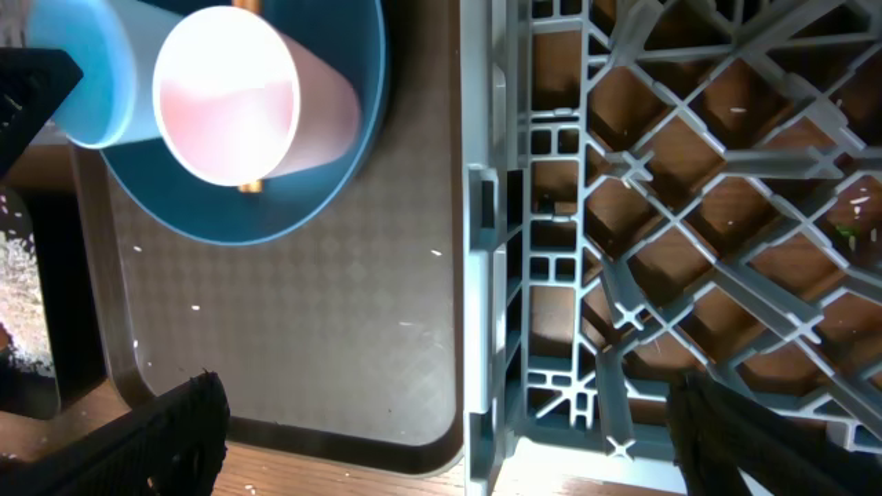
what's the side-to-side gap from the fingers to the pale pink cup near (255,105)
Reply in plain English.
Approximately 10.2 cm left.

The distance from the gripper fingertips to the light blue cup near (112,32) is what? Reply in plain English.
Looks like 22.8 cm.

Is the gripper going to be short of the pale pink cup near (255,105) even after moving 40 cm in the direction it points? Return a boolean.
false

